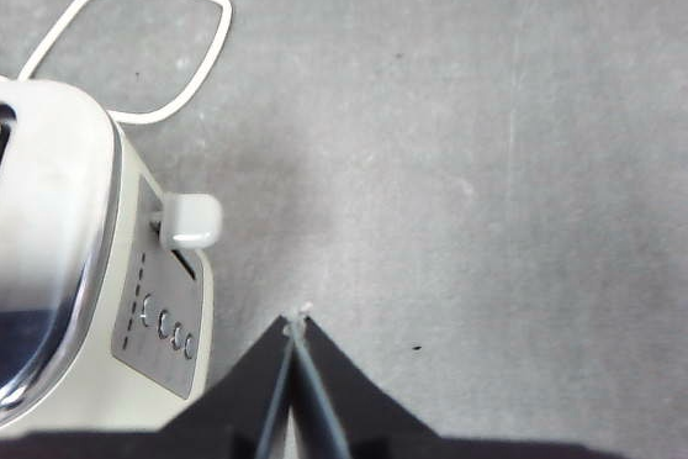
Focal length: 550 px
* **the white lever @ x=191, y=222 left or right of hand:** Left
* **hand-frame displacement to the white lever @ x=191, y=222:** 5.2 cm to the left, 2.4 cm down and 12.8 cm forward
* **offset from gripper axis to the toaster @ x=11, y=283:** 10.5 cm to the left and 2.2 cm down
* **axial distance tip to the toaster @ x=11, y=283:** 6.5 cm
